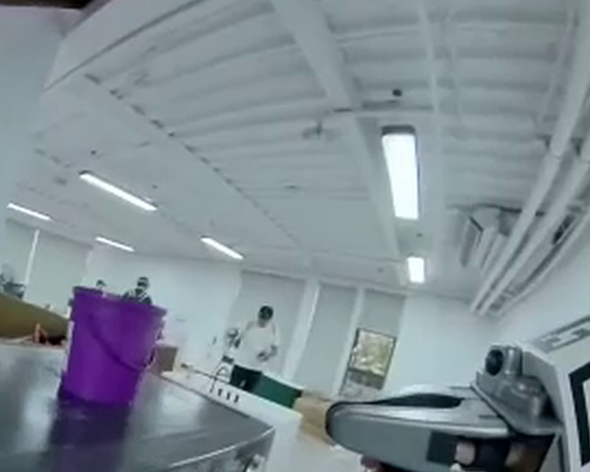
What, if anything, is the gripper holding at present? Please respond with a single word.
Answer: Nothing
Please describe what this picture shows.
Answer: The picture shows a bright indoor workspace with a white ceiling and strip lights, a purple bucket on a dark shiny surface, a gripper at the lower right and people in the background.
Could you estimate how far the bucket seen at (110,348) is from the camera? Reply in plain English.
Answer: Around 40 cm.
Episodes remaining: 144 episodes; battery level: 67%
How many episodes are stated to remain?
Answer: 144 episodes
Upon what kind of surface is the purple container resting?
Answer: A dark, shiny tabletop
